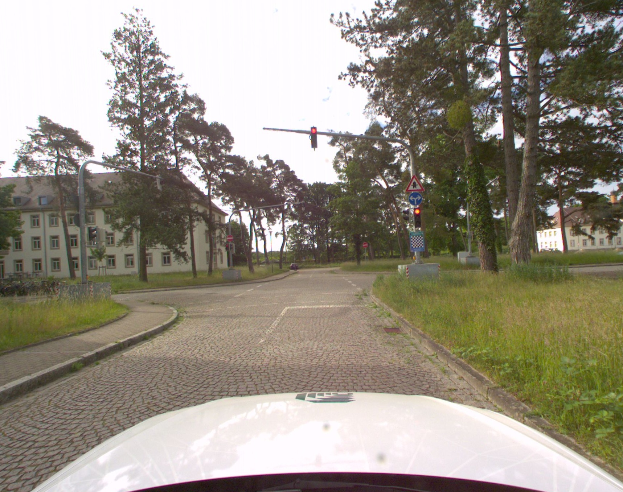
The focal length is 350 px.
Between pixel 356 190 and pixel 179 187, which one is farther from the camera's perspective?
pixel 356 190

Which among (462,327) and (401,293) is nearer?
(462,327)

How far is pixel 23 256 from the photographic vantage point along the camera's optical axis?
56733 mm

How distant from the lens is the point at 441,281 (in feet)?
41.6

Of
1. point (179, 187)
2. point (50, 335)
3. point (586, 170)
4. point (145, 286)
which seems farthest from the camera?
point (179, 187)

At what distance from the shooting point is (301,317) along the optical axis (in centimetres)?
939

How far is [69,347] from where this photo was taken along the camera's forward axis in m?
6.99

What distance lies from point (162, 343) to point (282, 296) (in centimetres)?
869

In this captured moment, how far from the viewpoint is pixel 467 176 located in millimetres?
16016

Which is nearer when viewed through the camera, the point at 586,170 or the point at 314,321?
the point at 314,321

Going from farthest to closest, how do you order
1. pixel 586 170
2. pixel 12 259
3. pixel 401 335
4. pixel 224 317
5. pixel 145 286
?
pixel 12 259 > pixel 145 286 > pixel 586 170 > pixel 224 317 > pixel 401 335

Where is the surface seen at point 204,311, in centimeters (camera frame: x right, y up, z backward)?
(-398, -243, -1321)

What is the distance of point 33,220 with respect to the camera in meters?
57.0

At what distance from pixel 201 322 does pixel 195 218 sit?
2446cm

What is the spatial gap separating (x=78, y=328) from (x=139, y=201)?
22.4 metres

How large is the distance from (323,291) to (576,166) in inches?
559

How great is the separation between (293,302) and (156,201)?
22.0 m

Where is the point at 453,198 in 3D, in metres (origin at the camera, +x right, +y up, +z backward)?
(16.62, 5.40, -40.88)

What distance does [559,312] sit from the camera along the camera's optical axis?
464 centimetres

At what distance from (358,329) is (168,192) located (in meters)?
25.0

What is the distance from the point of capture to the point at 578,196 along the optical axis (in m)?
39.0

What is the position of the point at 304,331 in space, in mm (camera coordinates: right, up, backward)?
(-144, -1820, -7532)

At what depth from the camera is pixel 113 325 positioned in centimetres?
994
